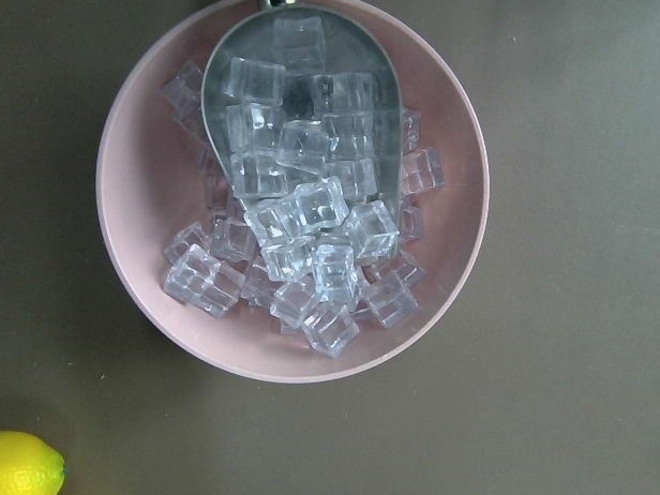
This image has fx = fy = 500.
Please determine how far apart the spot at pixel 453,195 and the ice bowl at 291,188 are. Straight line: 9.9 cm.
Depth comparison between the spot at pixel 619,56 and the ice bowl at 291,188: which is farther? My answer is the spot at pixel 619,56.
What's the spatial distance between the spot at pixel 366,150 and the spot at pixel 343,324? They're about 9.9 cm apart.
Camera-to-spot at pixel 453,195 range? About 29.5 cm.
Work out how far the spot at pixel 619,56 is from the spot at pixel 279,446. ~38.4 cm
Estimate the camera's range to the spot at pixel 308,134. 26.0 cm, roughly.
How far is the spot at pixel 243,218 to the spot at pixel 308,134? That's roughly 6.8 cm.
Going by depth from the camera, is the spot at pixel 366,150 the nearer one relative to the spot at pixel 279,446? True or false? true
